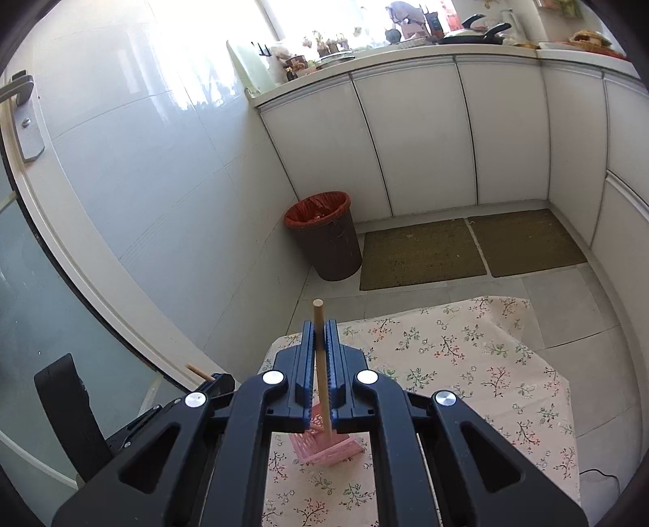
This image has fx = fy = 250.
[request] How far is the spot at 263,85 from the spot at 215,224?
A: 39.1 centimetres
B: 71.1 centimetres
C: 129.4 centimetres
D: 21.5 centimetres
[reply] B
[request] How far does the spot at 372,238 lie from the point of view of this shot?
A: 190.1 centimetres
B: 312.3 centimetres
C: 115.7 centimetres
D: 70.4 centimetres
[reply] C
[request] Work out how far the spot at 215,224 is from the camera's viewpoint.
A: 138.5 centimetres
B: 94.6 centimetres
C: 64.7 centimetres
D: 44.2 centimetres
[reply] C
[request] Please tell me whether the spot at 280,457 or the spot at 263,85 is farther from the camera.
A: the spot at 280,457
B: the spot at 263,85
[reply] B
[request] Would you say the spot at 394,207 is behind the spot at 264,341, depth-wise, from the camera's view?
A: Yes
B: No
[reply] A
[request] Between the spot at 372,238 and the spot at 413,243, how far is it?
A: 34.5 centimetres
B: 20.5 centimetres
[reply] B
